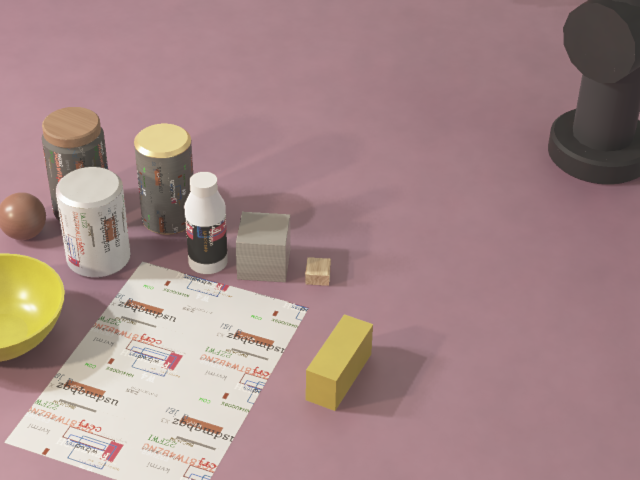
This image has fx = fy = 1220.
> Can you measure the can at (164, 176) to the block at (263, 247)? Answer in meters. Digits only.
0.15
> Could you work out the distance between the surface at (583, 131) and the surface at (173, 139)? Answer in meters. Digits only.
0.53
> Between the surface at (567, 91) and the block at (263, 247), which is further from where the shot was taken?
surface at (567, 91)
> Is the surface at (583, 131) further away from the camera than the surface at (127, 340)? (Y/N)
Y
